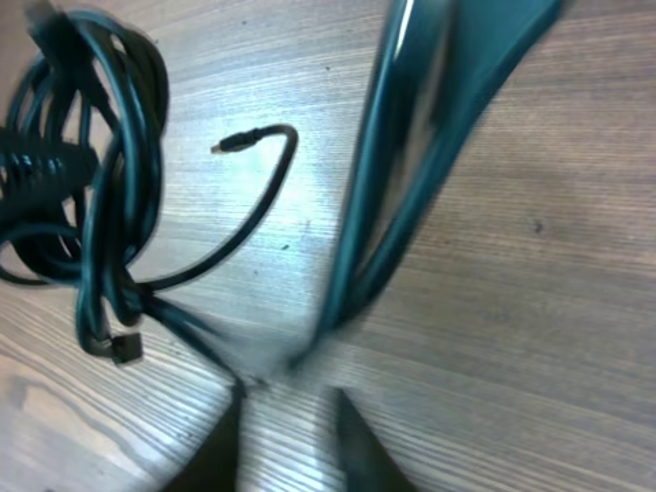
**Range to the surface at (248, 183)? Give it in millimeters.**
397mm or so.

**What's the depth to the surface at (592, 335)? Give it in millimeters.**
It's roughly 274mm from the lens.

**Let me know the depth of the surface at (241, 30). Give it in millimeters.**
I'd estimate 411mm.

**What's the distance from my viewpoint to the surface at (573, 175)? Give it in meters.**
Its depth is about 0.283m.

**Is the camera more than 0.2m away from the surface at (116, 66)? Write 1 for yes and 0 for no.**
0

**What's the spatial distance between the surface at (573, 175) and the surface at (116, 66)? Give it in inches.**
Estimated: 10.3in.

